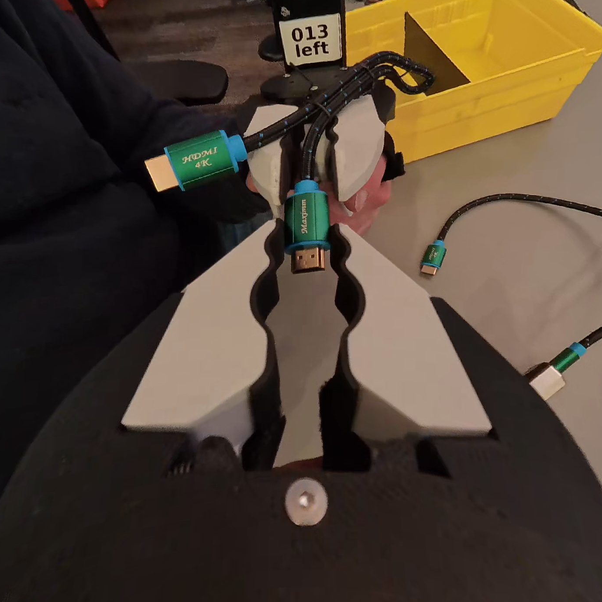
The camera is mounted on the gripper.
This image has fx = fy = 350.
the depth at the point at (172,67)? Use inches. Approx. 19 in.
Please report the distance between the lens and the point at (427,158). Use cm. Approx. 44 cm.
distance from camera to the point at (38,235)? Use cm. Approx. 25 cm.
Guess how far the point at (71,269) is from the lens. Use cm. Approx. 26 cm.
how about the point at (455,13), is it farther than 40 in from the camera No.
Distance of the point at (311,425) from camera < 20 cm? No.
